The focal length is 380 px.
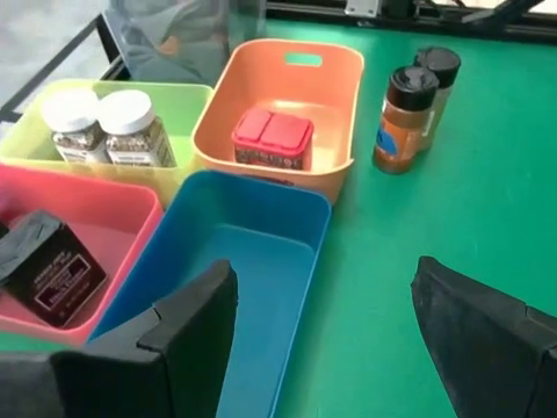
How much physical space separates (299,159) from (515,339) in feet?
0.882

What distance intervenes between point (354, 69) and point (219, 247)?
258mm

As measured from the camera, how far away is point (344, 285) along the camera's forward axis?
333 mm

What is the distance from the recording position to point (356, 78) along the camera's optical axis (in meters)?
0.435

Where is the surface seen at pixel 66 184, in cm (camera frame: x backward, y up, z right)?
(-34.1, 2.2, -19.0)

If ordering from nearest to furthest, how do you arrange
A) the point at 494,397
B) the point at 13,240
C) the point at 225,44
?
the point at 494,397 → the point at 13,240 → the point at 225,44

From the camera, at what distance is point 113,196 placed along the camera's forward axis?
0.340 meters

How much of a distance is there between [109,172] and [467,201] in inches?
13.88

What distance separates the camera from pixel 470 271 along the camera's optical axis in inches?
13.13

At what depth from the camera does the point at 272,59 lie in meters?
0.466

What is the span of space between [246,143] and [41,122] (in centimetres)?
23.9

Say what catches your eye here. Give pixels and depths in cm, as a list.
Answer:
- blue tray [261, 236]: 36.9 cm
- pink tray [122, 200]: 34.0 cm
- yellow-green tray [21, 141]: 38.0 cm

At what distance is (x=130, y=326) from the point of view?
67 millimetres

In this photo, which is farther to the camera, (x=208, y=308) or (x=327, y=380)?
(x=327, y=380)

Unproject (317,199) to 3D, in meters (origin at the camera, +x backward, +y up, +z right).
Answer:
(-0.313, 0.008, 0.033)

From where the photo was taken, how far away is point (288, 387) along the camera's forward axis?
0.285 m

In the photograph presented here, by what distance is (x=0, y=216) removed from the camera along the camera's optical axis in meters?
0.376

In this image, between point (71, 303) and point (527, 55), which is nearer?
point (71, 303)
